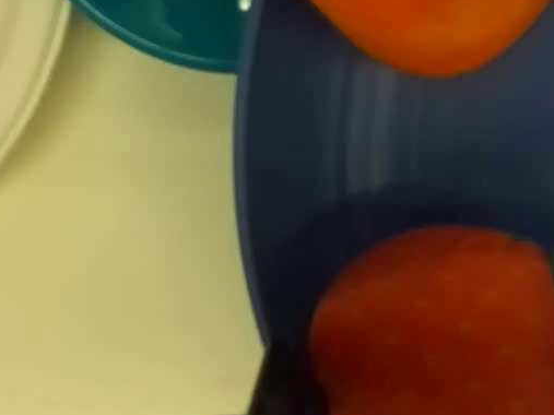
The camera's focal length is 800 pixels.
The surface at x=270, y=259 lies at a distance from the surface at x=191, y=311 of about 4.9 centimeters.
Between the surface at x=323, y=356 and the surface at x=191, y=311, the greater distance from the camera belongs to the surface at x=191, y=311.
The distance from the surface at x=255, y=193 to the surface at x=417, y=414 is 5.4 centimeters.
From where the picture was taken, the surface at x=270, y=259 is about 16.6 centimeters away.
